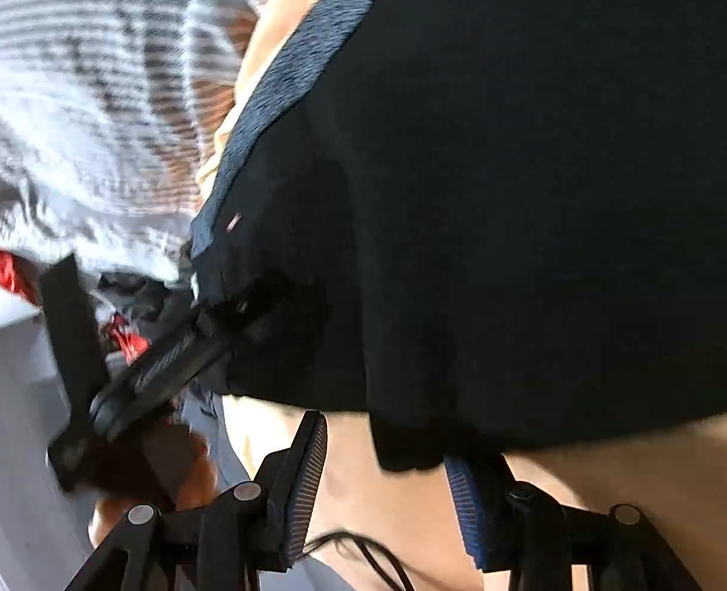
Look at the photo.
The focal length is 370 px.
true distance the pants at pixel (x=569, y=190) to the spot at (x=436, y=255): 1.9 inches
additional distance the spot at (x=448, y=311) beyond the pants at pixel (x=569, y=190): 1.3 inches
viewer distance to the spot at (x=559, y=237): 3.4 inches
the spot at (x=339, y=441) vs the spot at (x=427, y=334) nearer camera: the spot at (x=427, y=334)
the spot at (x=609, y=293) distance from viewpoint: 3.1 inches
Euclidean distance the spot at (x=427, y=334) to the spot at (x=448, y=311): 0.4 inches
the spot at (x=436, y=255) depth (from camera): 4.5 inches
